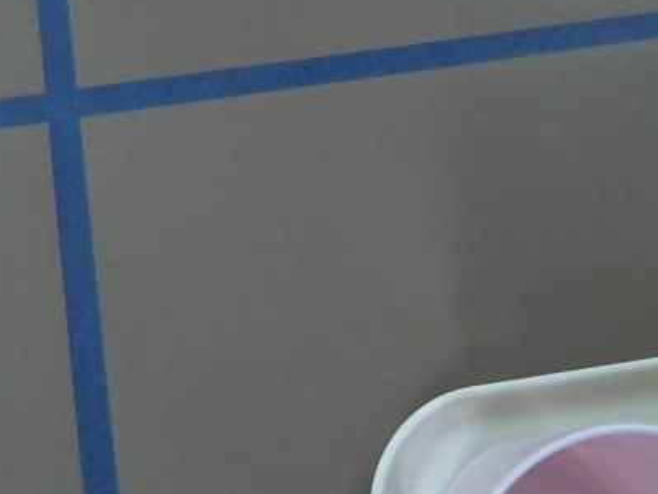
- Compute the depth of pixel (443, 81) in camera coordinates. Answer in centimetres. Answer in JSON.
- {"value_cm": 25.7}
- Next, the distance between pixel (114, 294) and pixel (443, 81). Answer in centimetres. Answer in JSON.
- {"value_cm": 12.8}
- Report the depth value at pixel (543, 247). Answer in centimetres. Answer in JSON.
- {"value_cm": 24.8}
- Is the camera more than 20 cm away from pixel (10, 122)? Answer in JSON.
- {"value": true}
- I want to know how far pixel (114, 294) is from the camera. Answer in centimetres. Answer in JSON.
- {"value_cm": 24.4}
